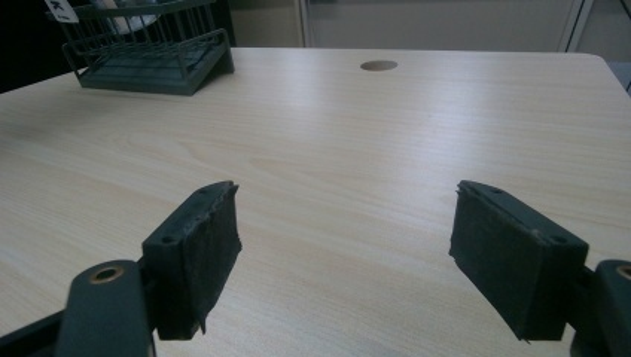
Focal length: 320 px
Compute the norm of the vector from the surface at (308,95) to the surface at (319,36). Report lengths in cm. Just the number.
155

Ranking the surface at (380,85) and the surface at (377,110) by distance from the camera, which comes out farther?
surface at (380,85)

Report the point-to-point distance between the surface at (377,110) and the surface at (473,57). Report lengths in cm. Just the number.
22

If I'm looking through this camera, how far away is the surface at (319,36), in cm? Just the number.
176

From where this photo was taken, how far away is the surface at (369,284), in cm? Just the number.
16

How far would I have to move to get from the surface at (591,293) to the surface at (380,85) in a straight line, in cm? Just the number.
35

